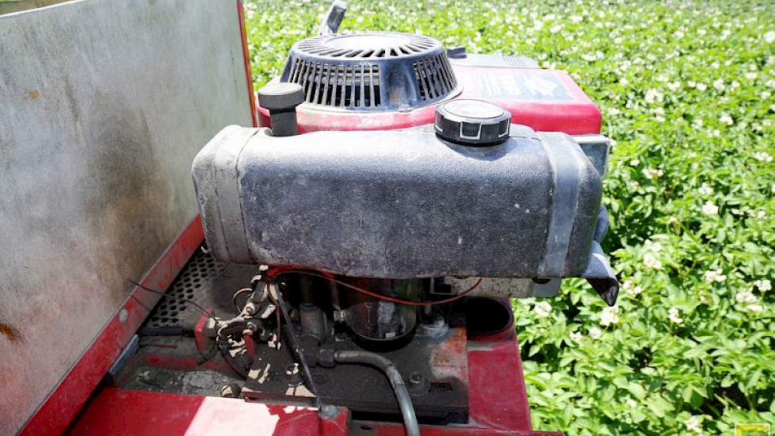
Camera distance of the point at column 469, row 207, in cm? 66.7 cm
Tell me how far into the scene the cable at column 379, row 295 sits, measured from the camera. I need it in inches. 31.3 in
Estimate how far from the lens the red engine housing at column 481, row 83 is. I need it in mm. 911 mm
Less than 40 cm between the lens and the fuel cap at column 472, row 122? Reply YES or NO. NO
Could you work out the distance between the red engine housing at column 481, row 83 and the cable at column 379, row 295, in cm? 29.3 cm
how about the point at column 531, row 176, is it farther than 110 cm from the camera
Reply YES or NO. NO
